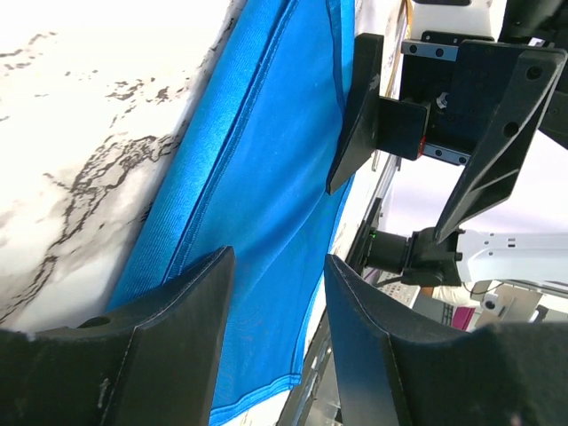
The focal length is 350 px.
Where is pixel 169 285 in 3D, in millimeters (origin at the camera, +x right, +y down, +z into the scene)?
(-34, 20, 101)

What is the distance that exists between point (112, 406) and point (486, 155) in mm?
236

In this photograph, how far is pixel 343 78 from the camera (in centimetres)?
23.5

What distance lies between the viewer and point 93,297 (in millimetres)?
94

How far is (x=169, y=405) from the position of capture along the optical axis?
0.084 meters

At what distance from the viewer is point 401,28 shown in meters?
0.430

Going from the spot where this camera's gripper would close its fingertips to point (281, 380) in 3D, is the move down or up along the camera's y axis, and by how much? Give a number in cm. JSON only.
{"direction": "down", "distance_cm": 11.2}

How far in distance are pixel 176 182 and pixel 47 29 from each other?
0.164ft

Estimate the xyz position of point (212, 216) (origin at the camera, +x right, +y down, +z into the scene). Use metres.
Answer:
(-0.029, 0.000, 0.135)

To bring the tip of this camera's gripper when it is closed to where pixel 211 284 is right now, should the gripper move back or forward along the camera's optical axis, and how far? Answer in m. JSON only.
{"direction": "back", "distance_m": 0.022}

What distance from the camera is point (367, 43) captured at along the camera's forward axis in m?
0.258

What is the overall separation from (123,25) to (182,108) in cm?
2.9

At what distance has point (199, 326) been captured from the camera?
112mm

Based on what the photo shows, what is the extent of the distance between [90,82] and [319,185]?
0.629ft

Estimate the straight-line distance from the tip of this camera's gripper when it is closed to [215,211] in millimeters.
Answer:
33

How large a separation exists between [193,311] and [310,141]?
0.464 feet

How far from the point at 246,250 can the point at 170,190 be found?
0.070 m

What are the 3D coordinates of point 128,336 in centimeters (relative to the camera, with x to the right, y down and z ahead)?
(-2.8, 2.2, 6.2)

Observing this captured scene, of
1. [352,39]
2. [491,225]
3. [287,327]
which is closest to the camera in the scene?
[352,39]

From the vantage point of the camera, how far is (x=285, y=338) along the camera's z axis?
268 millimetres

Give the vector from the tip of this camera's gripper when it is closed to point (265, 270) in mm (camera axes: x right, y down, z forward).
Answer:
(-6, 12, 53)

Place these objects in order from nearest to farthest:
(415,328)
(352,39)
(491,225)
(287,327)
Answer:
(415,328)
(352,39)
(287,327)
(491,225)

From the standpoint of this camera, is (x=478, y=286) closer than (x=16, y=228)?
No

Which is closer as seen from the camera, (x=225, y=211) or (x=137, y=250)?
(x=137, y=250)

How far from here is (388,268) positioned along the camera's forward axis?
1.790ft

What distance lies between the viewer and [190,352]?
102 millimetres

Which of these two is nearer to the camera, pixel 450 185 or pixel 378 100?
pixel 378 100
